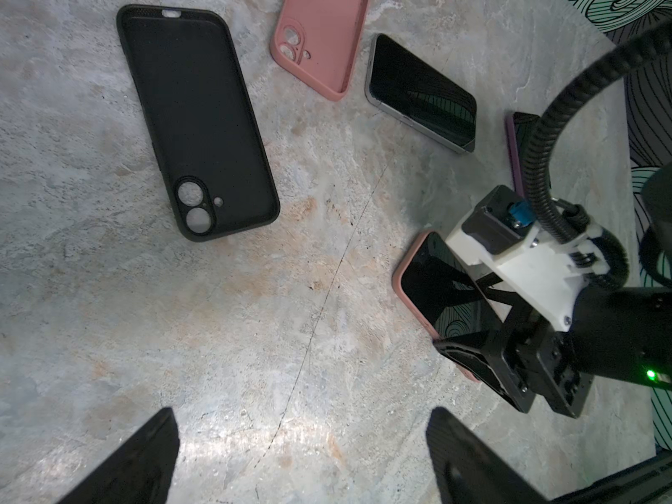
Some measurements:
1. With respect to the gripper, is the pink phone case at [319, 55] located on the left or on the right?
Right
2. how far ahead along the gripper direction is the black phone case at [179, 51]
Roughly 17.7 cm
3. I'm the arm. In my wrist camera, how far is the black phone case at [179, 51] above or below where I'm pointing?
Up by 12.1 cm
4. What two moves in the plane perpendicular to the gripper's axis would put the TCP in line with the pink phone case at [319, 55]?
Right by 2.0 cm, up by 12.7 cm
